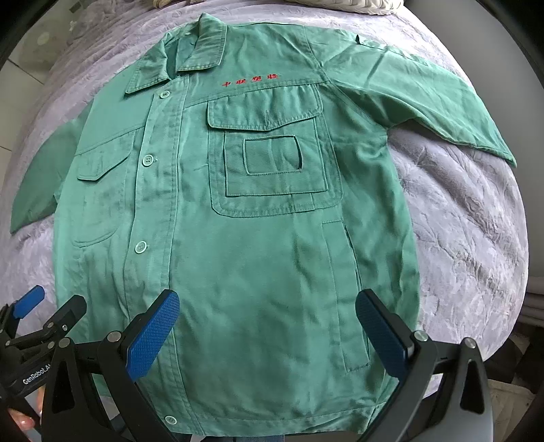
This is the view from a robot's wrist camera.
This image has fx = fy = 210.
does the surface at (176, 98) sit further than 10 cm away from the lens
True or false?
True
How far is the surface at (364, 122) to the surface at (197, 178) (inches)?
They're about 7.8 in apart.
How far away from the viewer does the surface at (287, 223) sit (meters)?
It's roughly 0.194 m from the lens.
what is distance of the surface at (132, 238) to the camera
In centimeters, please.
20.3 cm, roughly.
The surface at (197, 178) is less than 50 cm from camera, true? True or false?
True
